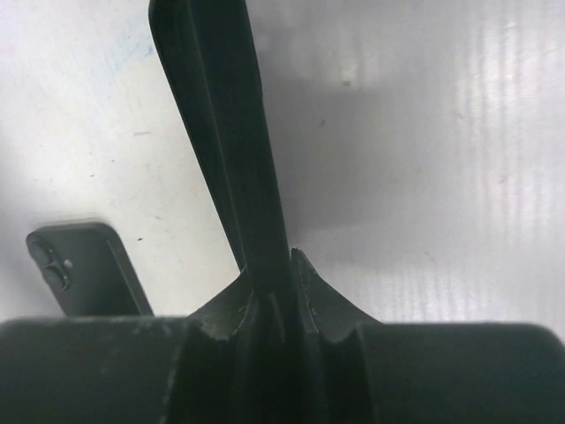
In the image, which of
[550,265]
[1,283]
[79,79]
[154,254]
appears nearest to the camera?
[550,265]

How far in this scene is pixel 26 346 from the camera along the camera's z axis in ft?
0.106

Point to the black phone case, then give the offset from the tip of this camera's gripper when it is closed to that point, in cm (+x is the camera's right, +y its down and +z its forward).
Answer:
(222, 116), offset (-1.4, -4.3, -6.3)

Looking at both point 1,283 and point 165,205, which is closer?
point 165,205

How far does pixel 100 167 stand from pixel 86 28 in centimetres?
6.2

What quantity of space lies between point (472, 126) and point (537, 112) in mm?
18

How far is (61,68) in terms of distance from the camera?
156 mm

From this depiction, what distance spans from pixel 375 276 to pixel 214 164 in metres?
0.085

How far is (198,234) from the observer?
172mm

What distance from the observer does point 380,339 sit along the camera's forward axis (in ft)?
0.107

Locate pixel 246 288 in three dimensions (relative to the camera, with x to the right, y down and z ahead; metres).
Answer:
(-0.011, 0.021, 0.100)

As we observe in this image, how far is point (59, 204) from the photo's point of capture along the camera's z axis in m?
0.194

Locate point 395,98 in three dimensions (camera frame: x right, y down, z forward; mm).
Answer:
(39, -41, 119)

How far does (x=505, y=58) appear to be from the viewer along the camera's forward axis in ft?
0.344

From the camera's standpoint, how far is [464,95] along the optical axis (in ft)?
0.368

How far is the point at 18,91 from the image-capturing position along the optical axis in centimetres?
16.9

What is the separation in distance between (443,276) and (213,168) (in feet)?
0.347

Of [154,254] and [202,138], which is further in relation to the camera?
[154,254]
